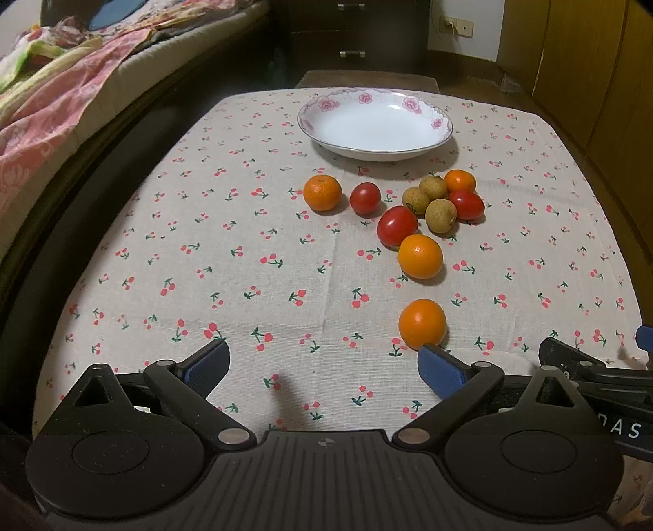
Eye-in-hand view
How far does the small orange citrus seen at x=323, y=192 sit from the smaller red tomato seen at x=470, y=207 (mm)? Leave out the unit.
135
